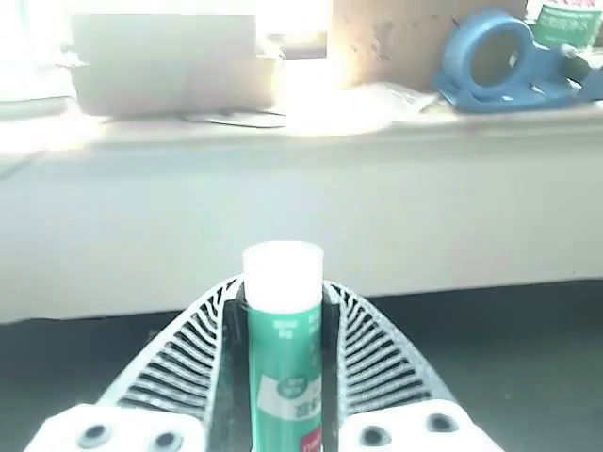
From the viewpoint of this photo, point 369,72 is 469 mm away.
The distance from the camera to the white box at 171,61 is 376 mm.
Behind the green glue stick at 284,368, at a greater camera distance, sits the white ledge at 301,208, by 337 mm.
